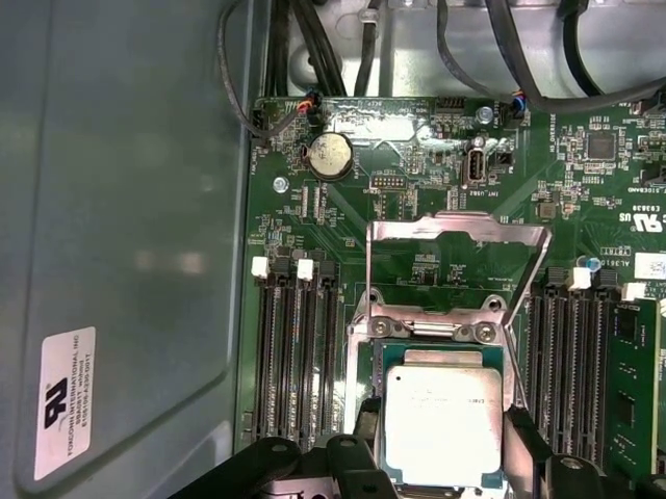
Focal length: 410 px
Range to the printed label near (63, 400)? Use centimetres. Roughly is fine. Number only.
9
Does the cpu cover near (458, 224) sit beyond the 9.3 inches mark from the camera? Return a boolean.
False
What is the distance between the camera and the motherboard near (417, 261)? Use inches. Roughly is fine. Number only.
7
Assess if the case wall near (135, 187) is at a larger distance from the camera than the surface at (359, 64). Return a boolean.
False
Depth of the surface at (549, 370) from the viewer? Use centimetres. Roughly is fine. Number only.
18
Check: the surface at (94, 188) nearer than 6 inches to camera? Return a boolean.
True
